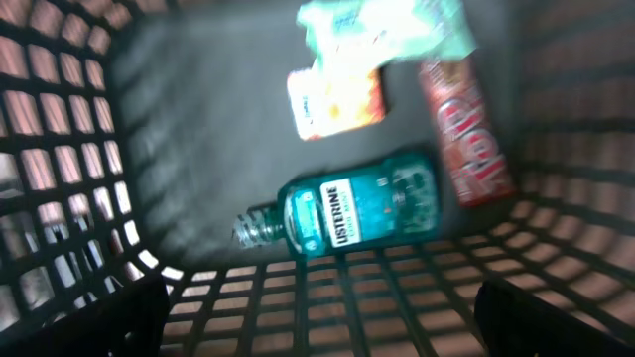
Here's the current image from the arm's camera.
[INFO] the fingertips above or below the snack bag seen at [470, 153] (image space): below
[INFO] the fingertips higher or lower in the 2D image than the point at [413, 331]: higher
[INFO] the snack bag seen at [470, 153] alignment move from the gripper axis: right by 13.5cm, down by 3.3cm
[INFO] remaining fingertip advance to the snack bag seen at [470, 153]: 19.7cm
